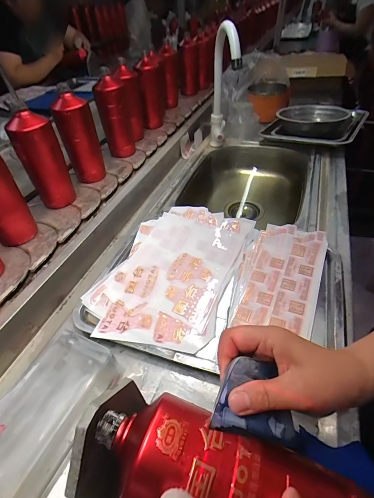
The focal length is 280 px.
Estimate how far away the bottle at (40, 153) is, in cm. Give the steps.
Edge pixels: (21, 110), (62, 207)
Real span ≈ 22.2 cm
Span in the image = √((62 − 21)² + (207 − 110)²) = 105 px
Distance from the camera = focal length × real span ÷ span in the image = 280 × 22.2 ÷ 105 = 59.2 cm
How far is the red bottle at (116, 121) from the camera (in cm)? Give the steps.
Edge pixels: (105, 75), (122, 158)
Real span ≈ 23.0 cm
Span in the image = √((122 − 105)² + (158 − 75)²) = 85 px
Distance from the camera = focal length × real span ÷ span in the image = 280 × 23.0 ÷ 85 = 75.8 cm
